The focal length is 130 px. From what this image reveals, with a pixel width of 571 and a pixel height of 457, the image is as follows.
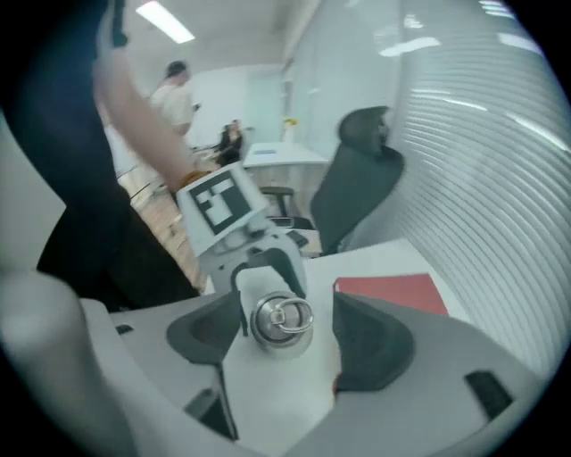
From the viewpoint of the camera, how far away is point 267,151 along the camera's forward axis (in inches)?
42.88

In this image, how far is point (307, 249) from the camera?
622 millimetres

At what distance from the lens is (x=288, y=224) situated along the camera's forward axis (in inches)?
32.00

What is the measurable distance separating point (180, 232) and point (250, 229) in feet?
6.17

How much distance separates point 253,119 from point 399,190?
326.7 cm

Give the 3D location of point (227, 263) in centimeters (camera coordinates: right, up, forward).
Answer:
(-7.0, -4.3, 14.8)

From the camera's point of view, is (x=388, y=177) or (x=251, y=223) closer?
(x=251, y=223)

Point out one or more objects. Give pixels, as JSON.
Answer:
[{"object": "lid", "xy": [283, 320]}]

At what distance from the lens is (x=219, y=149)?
7.638ft

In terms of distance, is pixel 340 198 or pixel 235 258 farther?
pixel 340 198

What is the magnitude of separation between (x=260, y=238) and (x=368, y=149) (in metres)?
0.40

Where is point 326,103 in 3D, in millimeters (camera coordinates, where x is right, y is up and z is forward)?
(293, 891, 749)

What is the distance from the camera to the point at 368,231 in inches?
23.79

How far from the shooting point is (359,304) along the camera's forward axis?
0.06m

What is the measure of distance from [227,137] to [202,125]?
915mm

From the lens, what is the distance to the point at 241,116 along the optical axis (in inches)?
94.40

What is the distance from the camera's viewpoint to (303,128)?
1279 mm
